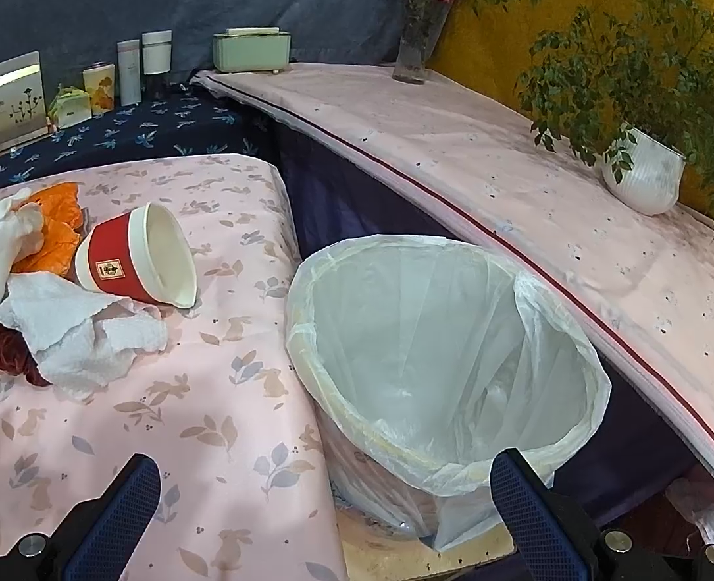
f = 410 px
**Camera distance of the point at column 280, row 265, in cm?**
35.8 cm

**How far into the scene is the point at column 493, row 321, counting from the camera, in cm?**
39.6 cm

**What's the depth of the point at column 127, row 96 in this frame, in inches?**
34.8 in

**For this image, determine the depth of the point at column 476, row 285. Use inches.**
15.7 in

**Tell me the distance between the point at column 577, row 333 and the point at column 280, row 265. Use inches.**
10.5 in

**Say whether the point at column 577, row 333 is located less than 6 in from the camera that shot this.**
Nope

